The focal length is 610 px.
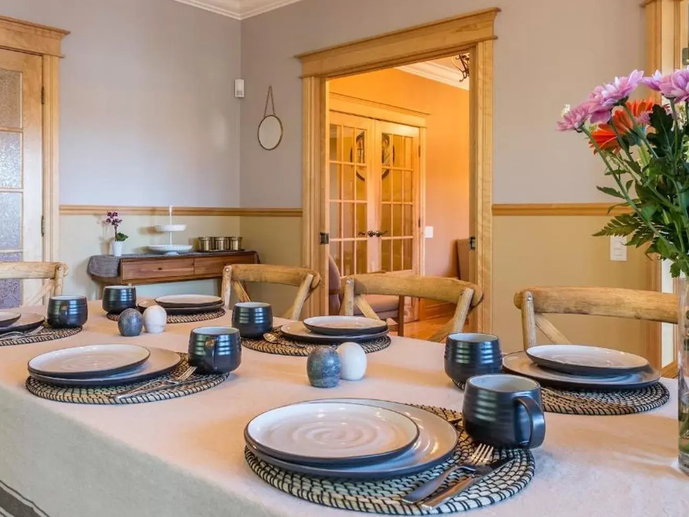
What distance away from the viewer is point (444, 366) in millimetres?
1136

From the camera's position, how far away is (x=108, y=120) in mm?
3757

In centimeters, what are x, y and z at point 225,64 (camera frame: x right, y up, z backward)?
(-88, 144, -441)

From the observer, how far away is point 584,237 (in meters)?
3.01

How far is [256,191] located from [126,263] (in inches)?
48.2

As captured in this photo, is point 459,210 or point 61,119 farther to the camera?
point 459,210

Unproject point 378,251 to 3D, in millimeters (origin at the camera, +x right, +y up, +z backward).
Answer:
(311, 78, -5843)

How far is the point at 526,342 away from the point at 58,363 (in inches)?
42.5

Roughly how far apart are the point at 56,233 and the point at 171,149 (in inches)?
38.8

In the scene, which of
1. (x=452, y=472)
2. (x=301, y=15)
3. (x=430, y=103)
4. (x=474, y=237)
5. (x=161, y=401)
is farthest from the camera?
(x=430, y=103)

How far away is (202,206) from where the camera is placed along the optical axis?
4323 mm

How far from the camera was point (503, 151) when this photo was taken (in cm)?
326

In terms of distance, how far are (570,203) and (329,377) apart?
2.31 metres

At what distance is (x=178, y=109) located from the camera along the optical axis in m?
4.14

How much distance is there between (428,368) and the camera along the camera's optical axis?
1235 mm

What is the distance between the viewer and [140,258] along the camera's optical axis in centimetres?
365

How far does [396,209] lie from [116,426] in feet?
17.6

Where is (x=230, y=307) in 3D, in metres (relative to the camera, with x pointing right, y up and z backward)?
(-0.40, -0.17, -2.16)

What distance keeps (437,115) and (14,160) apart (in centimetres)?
441

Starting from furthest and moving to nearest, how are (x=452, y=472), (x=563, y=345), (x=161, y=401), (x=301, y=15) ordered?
(x=301, y=15)
(x=563, y=345)
(x=161, y=401)
(x=452, y=472)

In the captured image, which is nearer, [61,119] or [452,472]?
[452,472]

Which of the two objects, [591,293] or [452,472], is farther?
[591,293]

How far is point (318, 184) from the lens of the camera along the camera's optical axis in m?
4.13
